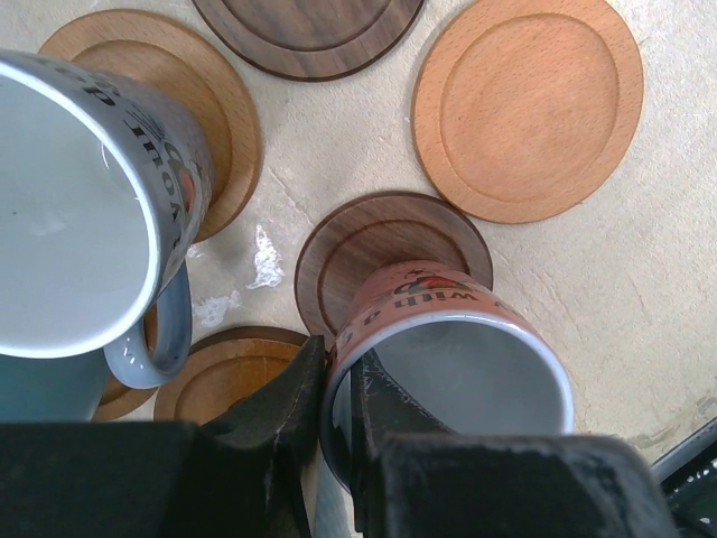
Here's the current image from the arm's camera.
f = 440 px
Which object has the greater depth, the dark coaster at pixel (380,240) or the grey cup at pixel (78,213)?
The dark coaster
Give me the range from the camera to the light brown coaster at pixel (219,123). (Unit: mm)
168 mm
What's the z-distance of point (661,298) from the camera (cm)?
21.1 cm
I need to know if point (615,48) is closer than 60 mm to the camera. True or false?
False
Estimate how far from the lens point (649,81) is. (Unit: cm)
17.2 cm
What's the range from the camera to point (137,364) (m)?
0.130 m
